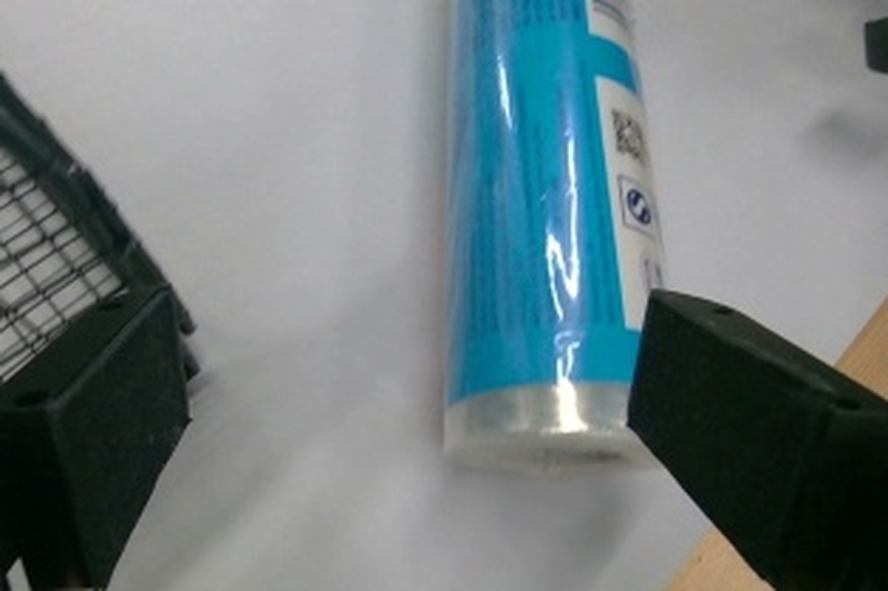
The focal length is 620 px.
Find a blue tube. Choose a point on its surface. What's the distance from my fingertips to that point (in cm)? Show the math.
Where the fingertips would meet: pixel (394, 313), depth ≈ 10.8 cm
Blue tube: pixel (547, 227), depth ≈ 15.5 cm
Ahead = object depth − fingertip depth = 15.5 − 10.8 = 4.7 cm
Right of the fingertips ≈ 4.0 cm
Down from the fingertips ≈ -2.4 cm
Distance = √(ahead² + right² + down²) = √(4.7² + 4.0² + (-2.4)²) = 6.6 cm
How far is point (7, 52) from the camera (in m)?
0.231
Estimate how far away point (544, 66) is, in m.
0.172
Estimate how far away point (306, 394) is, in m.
0.193
